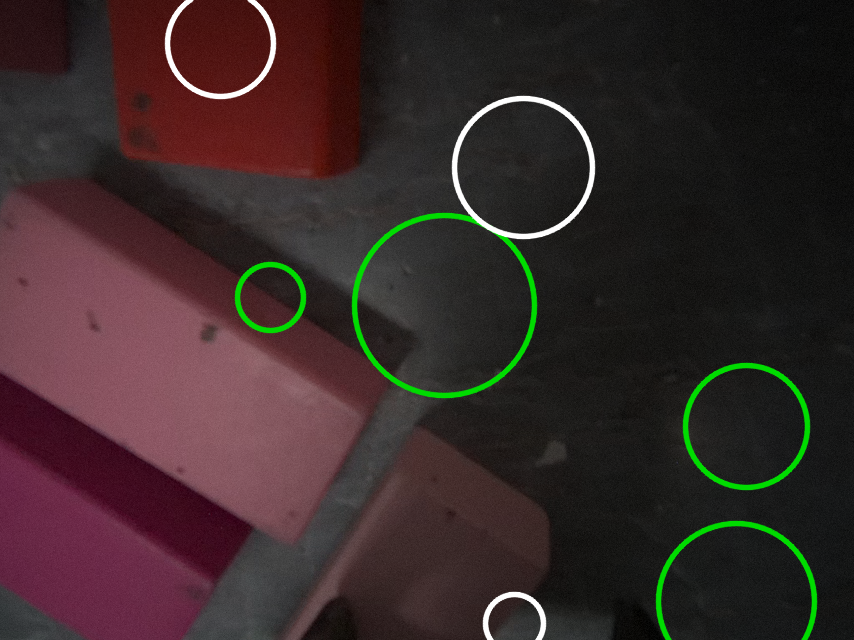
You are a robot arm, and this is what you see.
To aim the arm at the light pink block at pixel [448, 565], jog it 0.3 inches to the left and 0.3 inches up.
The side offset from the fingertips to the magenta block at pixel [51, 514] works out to 3.1 inches to the left.
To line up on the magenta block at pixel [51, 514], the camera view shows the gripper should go up.
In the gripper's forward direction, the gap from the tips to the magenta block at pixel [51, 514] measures 0.4 inches.
